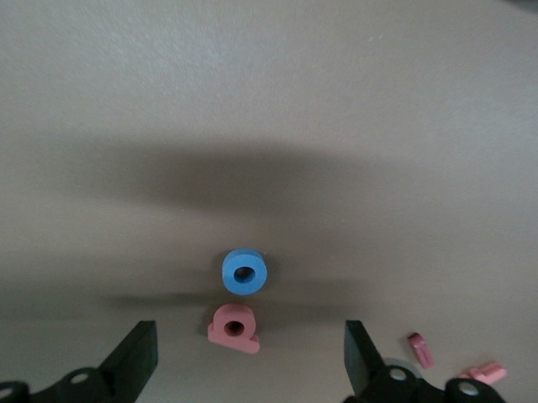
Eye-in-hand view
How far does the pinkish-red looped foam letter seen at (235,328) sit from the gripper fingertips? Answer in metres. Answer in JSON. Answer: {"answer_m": 0.035}
